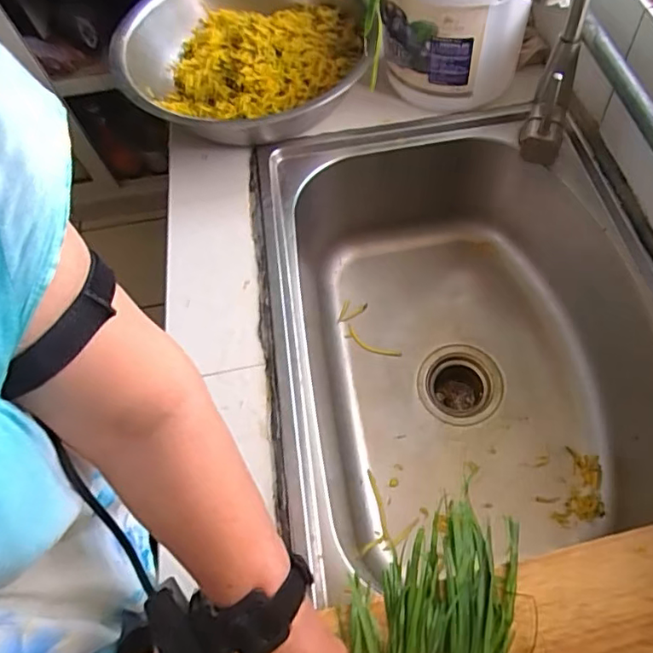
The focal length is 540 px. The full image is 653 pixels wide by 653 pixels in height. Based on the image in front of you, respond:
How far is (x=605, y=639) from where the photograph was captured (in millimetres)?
383

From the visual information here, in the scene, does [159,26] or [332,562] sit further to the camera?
[159,26]

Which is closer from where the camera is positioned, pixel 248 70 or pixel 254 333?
pixel 254 333

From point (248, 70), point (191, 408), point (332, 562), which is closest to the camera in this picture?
point (191, 408)

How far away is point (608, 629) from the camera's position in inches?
15.15

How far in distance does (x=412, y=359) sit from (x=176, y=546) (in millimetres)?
443

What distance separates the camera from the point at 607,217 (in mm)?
569

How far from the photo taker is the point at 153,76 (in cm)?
72.8

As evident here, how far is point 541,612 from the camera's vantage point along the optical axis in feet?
1.297

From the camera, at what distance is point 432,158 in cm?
68.3

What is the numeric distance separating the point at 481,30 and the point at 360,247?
0.335 m

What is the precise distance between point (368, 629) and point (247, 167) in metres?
0.495

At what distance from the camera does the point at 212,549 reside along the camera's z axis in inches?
13.24

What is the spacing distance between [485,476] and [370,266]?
1.084ft

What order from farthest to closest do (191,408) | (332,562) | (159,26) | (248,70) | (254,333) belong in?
(159,26), (248,70), (254,333), (332,562), (191,408)

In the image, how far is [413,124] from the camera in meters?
0.649

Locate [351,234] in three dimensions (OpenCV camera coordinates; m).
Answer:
(0.040, -0.134, 0.763)

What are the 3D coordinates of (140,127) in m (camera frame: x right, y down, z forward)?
(-0.518, -0.573, 1.582)

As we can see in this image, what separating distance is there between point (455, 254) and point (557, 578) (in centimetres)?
47.6

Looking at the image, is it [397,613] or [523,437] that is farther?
[523,437]

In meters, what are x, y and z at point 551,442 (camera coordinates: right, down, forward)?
(0.278, 0.141, 0.649)

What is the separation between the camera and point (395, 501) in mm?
647

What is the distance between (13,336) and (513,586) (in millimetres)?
357
